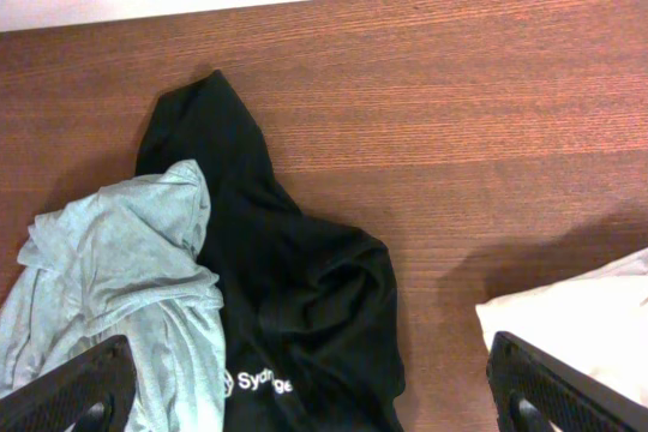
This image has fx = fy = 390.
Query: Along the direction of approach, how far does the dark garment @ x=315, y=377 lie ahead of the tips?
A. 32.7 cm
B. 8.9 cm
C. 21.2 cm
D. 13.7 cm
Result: D.
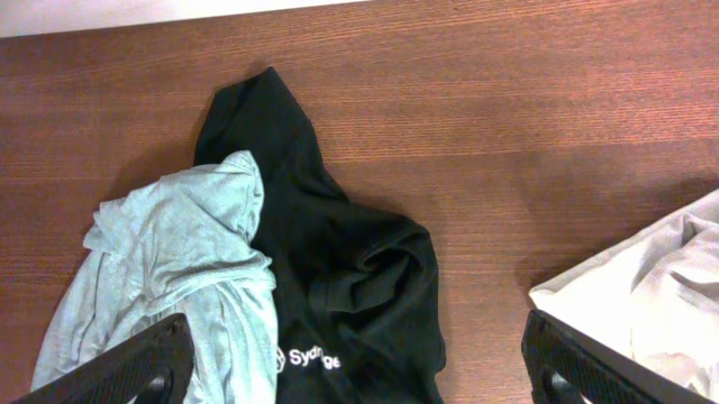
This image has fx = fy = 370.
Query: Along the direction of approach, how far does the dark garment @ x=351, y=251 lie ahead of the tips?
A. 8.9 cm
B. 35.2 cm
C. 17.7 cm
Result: C.
